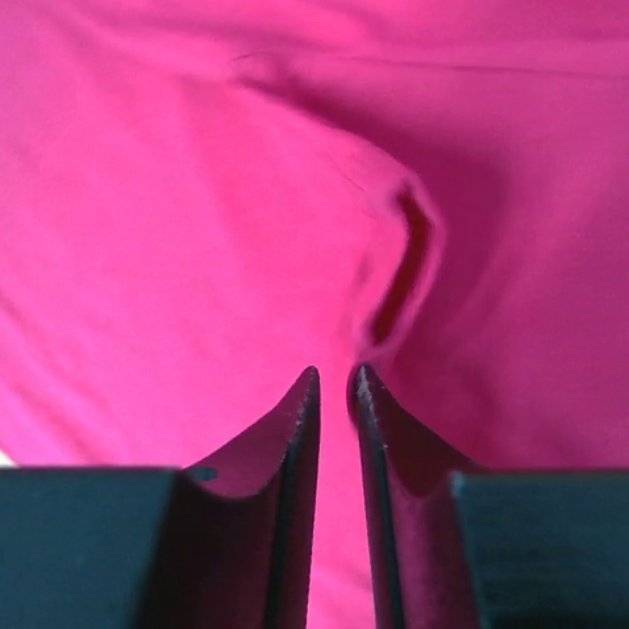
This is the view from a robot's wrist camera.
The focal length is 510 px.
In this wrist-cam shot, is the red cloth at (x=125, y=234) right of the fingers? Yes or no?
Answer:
No
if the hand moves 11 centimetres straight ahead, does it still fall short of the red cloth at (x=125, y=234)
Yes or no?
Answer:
No
